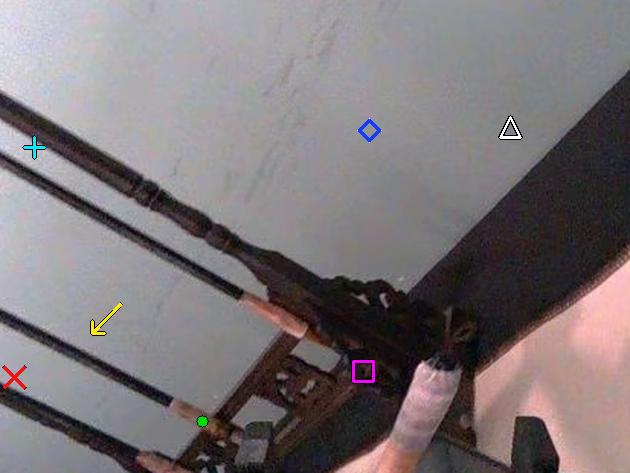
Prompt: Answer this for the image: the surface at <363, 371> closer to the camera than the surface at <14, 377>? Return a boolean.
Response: true

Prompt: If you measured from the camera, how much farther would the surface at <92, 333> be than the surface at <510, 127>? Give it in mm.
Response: 263

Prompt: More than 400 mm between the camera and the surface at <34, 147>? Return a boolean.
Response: true

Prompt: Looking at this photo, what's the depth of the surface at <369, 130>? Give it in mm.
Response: 434

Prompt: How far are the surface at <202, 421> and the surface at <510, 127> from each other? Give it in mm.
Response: 285

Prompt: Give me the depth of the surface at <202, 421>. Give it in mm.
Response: 391

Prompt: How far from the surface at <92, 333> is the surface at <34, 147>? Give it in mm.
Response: 233

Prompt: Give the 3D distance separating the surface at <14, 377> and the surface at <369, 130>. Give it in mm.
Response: 582

